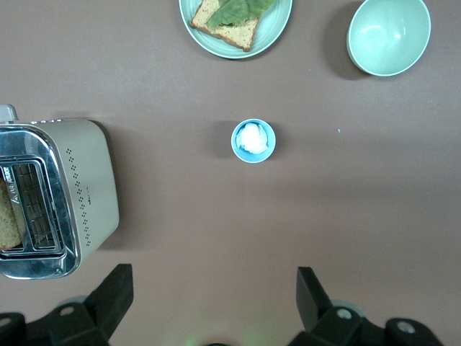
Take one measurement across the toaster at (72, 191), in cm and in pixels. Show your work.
Physical size: about 18.2 cm
Edge pixels: (8, 191), (115, 191)
Size in pixels = 115 - 8 = 107 px
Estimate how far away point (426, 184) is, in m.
0.58
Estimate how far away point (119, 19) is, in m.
0.52
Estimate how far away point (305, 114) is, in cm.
55.6
